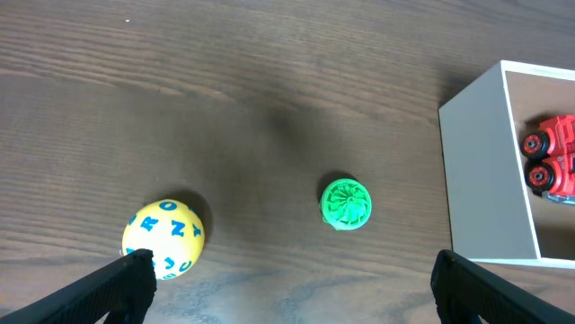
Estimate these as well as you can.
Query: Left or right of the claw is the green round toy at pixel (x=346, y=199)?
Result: right
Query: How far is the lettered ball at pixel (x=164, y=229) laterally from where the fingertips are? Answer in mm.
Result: left: 99mm
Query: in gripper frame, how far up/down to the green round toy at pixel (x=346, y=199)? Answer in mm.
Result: down: 90mm
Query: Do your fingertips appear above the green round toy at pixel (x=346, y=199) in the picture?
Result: no
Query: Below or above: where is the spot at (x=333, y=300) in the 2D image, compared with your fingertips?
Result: below
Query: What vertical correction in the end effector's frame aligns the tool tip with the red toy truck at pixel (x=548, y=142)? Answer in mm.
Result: down: 58mm
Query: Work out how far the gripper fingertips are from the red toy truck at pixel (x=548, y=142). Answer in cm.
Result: approx. 40.0cm
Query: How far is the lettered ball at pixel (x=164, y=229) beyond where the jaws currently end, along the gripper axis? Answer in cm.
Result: approx. 11.4cm
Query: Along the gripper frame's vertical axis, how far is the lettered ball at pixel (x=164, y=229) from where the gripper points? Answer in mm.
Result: down: 77mm
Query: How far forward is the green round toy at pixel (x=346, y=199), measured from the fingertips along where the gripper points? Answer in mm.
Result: approx. 177mm
